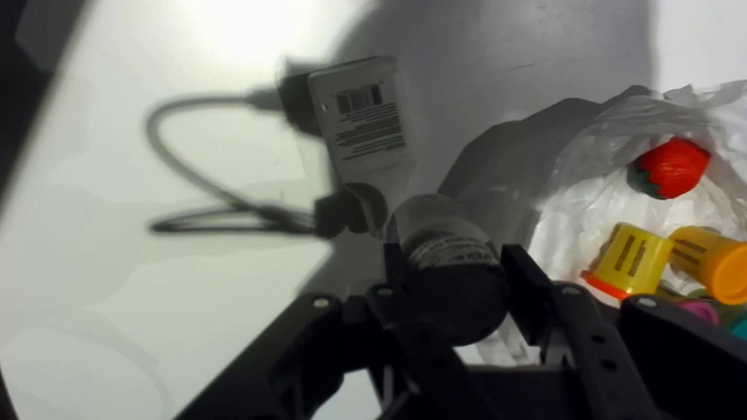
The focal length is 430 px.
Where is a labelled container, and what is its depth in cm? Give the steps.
Position in the image: (626, 273)
Edges: (613, 296), (640, 228)
Span in the image = sqrt((640 - 613)^2 + (296 - 228)^2) = 73 px
Actual span: about 5.7 cm
Distance = focal length * actual span / span in the image = 430 * 5.7 / 73 = 33.6 cm
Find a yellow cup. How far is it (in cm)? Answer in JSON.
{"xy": [709, 255], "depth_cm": 32.9}
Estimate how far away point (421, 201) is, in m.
0.211
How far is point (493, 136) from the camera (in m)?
0.315
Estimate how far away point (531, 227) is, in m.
0.285
